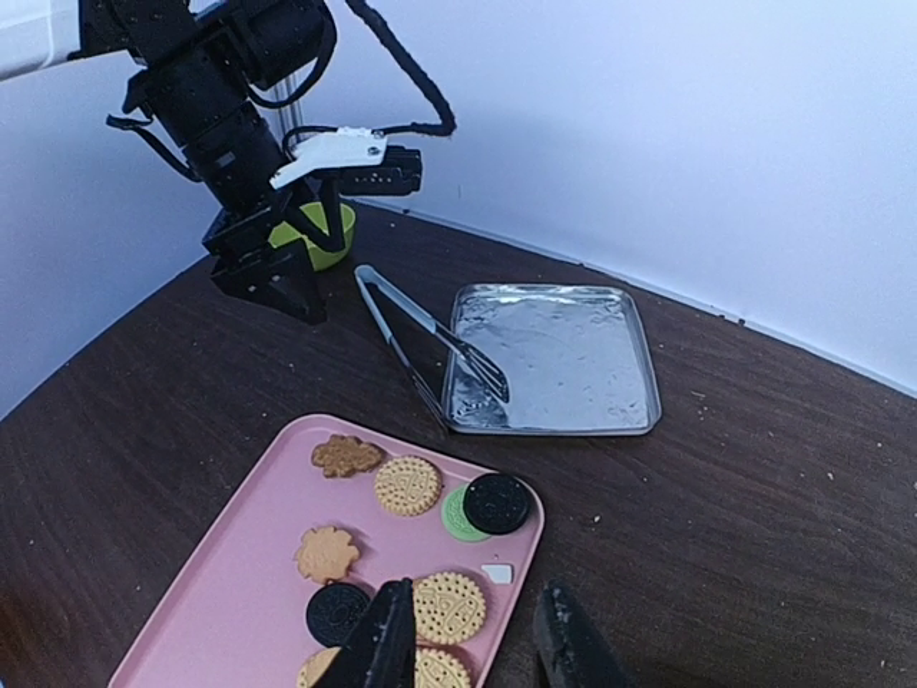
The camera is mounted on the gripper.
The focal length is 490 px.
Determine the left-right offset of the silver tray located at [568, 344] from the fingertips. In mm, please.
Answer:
95 mm to the right
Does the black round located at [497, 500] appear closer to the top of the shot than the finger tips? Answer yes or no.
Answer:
Yes
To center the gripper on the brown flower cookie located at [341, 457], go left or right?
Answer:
Left
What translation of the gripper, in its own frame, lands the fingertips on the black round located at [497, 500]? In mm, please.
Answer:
20 mm to the right, 140 mm down, 186 mm forward
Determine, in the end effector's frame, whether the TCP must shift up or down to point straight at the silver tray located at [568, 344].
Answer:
Down
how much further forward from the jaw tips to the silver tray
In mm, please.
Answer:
355 mm
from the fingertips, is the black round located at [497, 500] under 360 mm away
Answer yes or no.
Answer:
Yes
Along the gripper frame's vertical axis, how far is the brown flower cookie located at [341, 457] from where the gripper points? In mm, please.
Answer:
138 mm down
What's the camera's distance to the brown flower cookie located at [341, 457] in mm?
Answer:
357 mm
